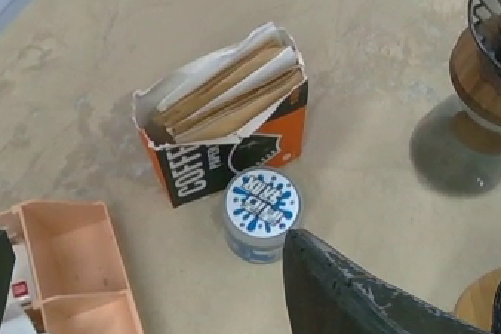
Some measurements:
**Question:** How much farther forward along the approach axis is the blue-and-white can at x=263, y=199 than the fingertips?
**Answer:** 0.202 metres more.

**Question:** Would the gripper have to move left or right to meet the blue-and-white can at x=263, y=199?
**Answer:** I'm going with right.

